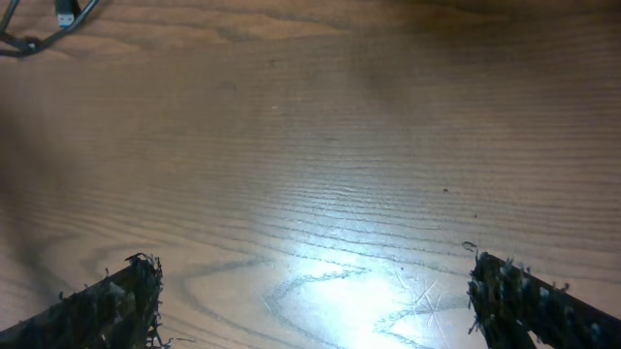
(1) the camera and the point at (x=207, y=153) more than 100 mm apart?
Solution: Yes
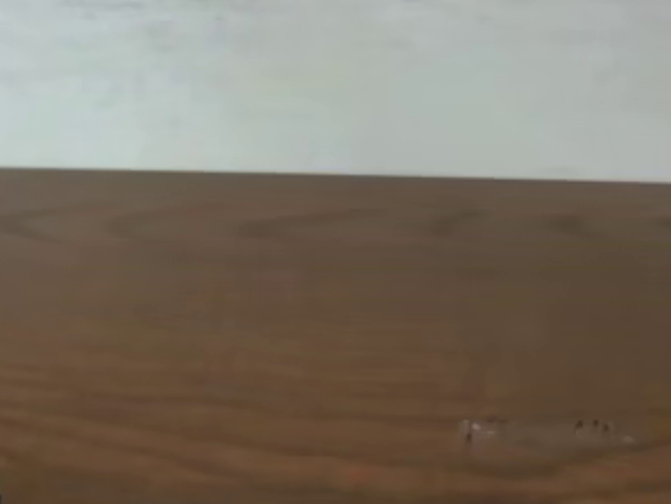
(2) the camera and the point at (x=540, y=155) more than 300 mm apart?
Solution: Yes
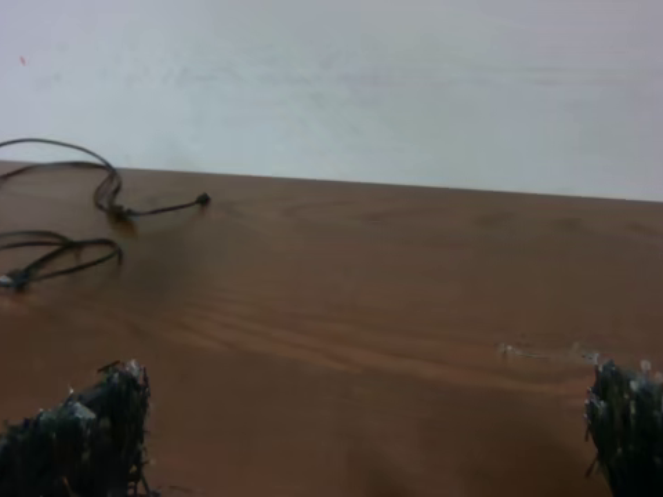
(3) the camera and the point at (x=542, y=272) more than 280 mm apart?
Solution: Yes
